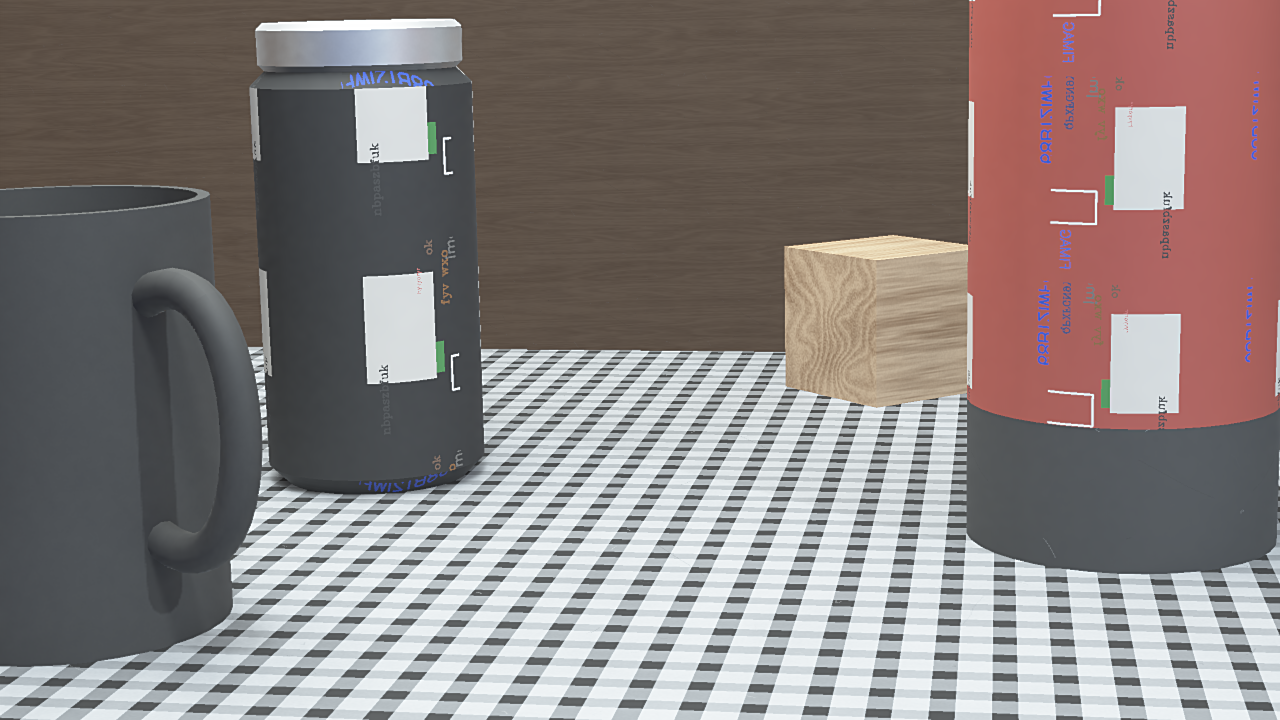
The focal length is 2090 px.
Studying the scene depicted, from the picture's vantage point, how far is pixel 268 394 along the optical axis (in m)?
0.684

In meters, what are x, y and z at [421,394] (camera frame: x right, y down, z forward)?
(-0.070, 0.011, 0.667)

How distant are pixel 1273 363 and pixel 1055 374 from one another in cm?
6.2

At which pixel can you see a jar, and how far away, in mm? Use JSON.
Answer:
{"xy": [367, 254], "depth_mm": 654}

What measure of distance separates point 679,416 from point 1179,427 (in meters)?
0.262

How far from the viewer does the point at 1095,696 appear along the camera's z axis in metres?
0.470

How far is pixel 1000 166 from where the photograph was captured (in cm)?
56.9

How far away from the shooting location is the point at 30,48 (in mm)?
3633

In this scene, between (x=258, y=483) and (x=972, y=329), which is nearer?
(x=258, y=483)

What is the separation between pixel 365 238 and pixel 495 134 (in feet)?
9.906

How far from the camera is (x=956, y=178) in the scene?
3649 mm

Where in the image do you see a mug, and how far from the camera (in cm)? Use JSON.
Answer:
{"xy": [118, 424], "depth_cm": 50.4}

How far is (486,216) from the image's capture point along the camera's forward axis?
3.672 meters

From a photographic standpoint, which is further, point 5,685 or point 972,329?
point 972,329

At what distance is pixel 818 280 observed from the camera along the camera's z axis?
32.08 inches

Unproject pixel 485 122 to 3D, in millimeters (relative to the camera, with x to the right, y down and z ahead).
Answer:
(-269, -414, 3644)

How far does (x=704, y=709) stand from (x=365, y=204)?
245 millimetres

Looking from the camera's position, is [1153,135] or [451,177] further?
[451,177]

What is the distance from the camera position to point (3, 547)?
50.1 cm
